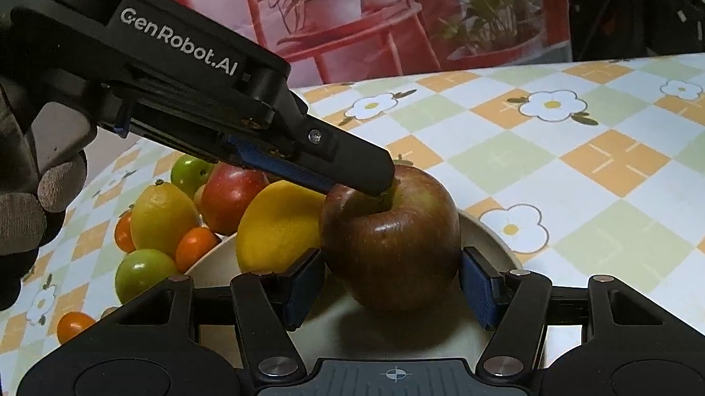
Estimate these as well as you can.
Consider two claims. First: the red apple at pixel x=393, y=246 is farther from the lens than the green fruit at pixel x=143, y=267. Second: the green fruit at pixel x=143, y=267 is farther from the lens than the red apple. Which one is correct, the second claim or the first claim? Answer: the second claim
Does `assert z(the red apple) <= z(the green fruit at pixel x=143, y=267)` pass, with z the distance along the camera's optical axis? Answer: yes
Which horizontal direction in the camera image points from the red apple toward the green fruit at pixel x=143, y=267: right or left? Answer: left
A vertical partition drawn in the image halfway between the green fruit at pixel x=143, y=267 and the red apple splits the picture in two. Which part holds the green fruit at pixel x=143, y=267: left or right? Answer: left
